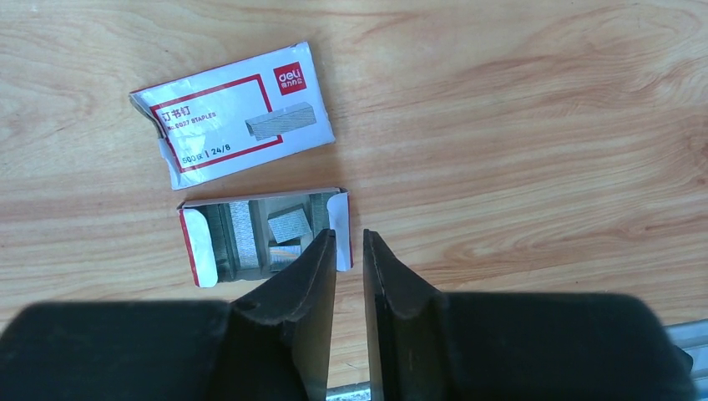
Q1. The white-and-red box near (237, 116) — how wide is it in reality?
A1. 0.038 metres.

